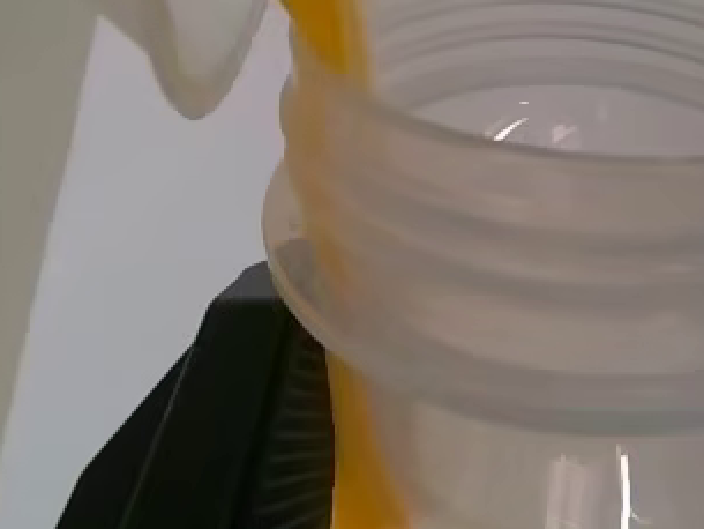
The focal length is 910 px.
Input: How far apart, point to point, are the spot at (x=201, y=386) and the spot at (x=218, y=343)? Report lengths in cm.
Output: 0.4cm
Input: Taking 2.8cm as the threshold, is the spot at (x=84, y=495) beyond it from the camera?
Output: Yes
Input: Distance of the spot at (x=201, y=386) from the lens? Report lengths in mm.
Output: 70mm
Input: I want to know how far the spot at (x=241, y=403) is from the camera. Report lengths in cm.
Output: 6.8cm
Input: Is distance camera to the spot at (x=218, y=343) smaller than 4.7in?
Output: Yes
